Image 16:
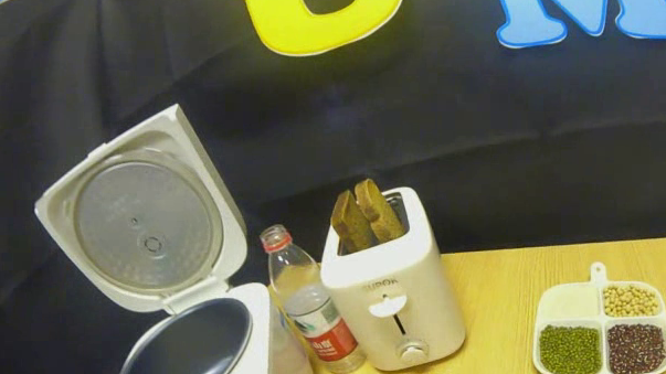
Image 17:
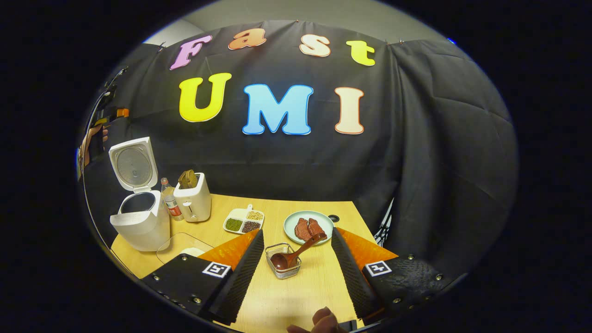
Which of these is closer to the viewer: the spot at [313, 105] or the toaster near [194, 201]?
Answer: the toaster near [194, 201]
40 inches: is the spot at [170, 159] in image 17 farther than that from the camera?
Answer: no
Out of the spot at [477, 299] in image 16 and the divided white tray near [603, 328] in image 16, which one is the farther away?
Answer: the spot at [477, 299] in image 16
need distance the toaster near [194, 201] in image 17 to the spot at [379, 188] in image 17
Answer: 38.0 inches
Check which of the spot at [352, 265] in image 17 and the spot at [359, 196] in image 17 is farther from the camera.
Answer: the spot at [359, 196] in image 17
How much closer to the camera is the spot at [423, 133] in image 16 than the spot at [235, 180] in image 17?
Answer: 7.8 inches
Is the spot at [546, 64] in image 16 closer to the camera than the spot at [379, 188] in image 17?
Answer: yes
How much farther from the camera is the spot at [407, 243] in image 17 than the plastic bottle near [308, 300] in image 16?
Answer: 10.0 inches
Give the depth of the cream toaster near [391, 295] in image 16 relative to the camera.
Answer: 12.7 inches
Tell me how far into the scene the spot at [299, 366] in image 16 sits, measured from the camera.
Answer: 13.0 inches
